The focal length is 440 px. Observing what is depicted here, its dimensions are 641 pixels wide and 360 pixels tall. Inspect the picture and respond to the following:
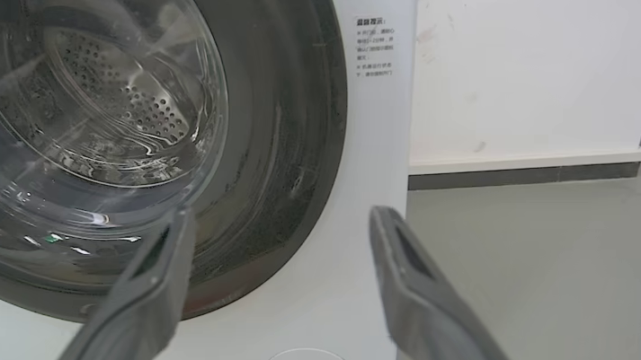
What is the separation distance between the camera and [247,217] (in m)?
0.408

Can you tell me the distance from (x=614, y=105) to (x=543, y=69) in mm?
170

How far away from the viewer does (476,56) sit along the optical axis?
2.908 ft

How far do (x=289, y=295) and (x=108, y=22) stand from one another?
0.336 m

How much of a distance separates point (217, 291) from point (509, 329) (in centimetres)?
49.5

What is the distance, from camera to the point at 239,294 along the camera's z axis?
17.26 inches

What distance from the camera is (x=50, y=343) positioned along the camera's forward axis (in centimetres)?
53.5

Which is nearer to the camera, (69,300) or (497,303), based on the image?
(69,300)

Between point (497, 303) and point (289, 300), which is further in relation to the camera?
point (497, 303)

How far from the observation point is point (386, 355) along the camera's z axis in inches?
21.13

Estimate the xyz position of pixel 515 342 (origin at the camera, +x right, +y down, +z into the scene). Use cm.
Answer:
(29.3, 24.6, 69.2)

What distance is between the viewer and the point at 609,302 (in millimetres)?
751

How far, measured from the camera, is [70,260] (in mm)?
460

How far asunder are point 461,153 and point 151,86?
72.7cm

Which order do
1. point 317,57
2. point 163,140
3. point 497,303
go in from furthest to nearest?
point 497,303, point 163,140, point 317,57

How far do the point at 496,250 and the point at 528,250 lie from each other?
5.7 cm

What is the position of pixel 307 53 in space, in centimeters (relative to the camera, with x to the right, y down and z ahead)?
(-1.1, -9.1, 32.3)

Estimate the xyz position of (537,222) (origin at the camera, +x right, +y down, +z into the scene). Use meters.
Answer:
(0.442, 0.088, 0.957)

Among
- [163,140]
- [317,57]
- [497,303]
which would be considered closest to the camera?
[317,57]

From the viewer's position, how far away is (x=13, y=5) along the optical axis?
0.390 m

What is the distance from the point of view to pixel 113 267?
0.454 metres

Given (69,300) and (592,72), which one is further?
(592,72)

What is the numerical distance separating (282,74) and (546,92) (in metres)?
0.754
